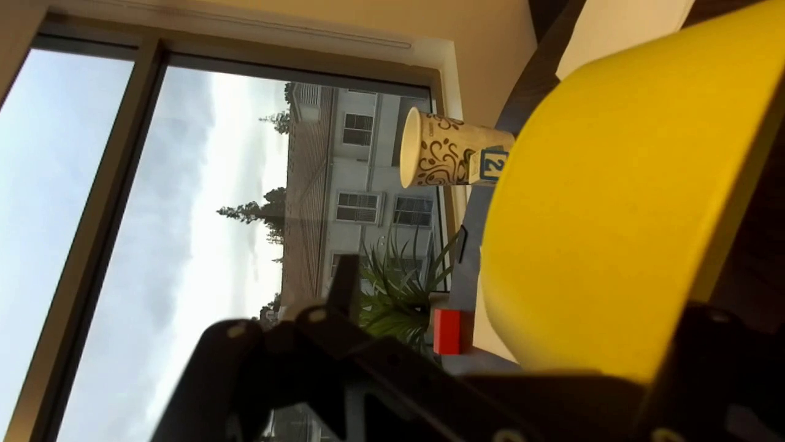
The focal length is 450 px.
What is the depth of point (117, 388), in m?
1.15
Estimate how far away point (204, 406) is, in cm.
8.4
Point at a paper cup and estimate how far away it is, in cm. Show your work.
Pixel: (440, 140)
Edges: (445, 185), (462, 121)
Apparent span = √((462 − 445)² + (185 − 121)²) = 66 px
True span ≈ 7.0 cm
Distance from the camera = focal length × true span ÷ apparent span = 450 × 7.0 ÷ 66 = 47.7 cm
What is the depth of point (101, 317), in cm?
118.3
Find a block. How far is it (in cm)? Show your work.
Pixel: (445, 317)
Edges: (446, 354), (447, 309)
Apparent span = √((447 − 446)² + (354 − 309)²) = 45 px
True span ≈ 5.9 cm
Distance from the camera = focal length × true span ÷ apparent span = 450 × 5.9 ÷ 45 = 59.0 cm
